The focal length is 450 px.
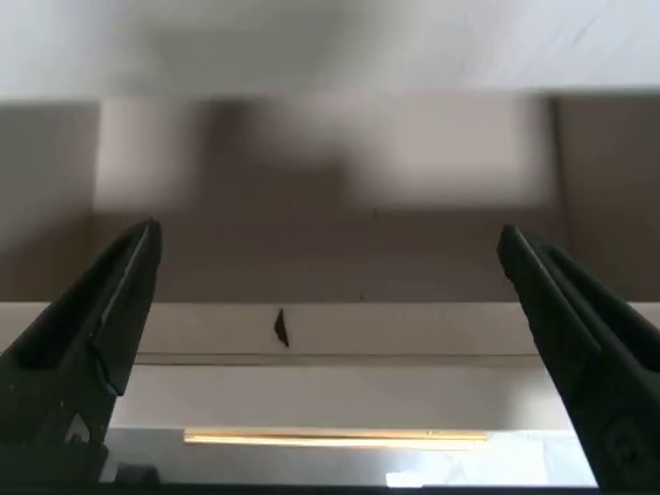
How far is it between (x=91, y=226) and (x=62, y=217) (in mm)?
28

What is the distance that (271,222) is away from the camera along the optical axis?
291 mm

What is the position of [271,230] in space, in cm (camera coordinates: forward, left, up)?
(29.0, 3.8, 1.1)

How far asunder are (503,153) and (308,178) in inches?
5.05

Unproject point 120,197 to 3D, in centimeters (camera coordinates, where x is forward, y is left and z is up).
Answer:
(28.5, 13.7, 3.3)

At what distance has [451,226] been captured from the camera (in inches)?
11.60

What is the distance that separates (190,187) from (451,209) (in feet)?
0.560

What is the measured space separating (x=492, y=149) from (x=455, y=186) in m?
0.035

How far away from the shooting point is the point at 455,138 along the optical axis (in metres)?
0.301

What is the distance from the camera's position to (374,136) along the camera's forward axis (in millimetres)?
300

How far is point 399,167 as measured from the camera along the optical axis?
0.298 metres

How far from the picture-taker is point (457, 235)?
294 millimetres

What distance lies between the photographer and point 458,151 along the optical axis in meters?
0.300

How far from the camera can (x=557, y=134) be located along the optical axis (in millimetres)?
302

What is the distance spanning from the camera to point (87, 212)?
0.275m

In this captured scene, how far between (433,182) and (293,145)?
95 millimetres

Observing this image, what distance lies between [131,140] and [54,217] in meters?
0.075

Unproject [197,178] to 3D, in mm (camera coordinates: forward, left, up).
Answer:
(293, 88, 46)
